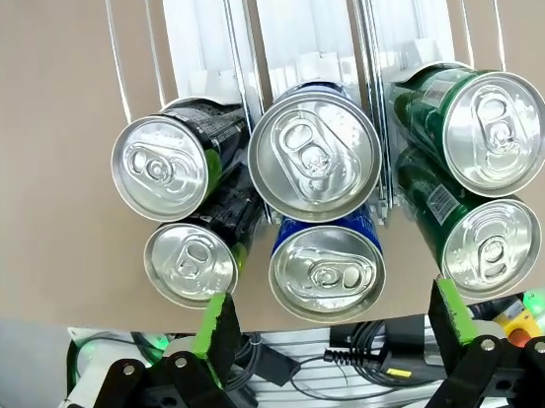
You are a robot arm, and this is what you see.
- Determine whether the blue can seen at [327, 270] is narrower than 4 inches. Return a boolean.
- true
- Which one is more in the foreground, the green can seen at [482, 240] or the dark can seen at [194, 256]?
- the green can
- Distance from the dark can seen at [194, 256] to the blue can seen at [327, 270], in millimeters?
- 69 millimeters
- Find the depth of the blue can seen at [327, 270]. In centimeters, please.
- 15.3 centimeters
